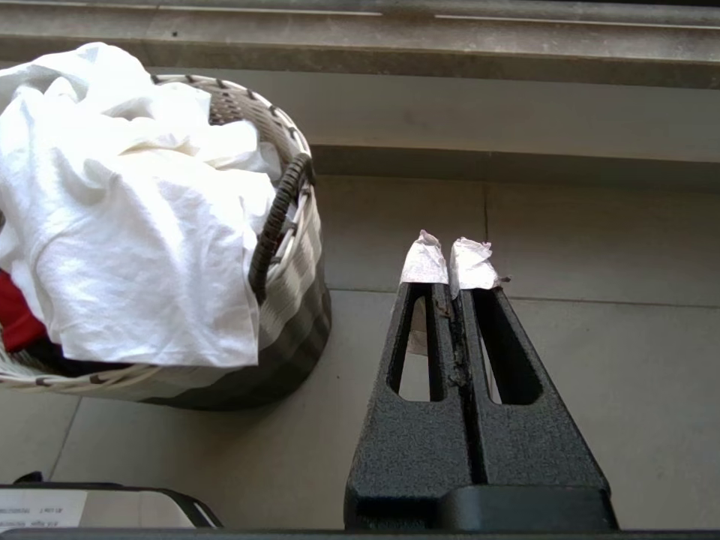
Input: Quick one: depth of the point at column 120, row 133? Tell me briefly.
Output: The point at column 120, row 133 is at a depth of 46.3 cm.
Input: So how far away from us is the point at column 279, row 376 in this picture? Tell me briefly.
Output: The range from the camera to the point at column 279, row 376 is 65.3 cm.
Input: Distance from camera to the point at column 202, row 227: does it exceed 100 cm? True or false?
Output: False
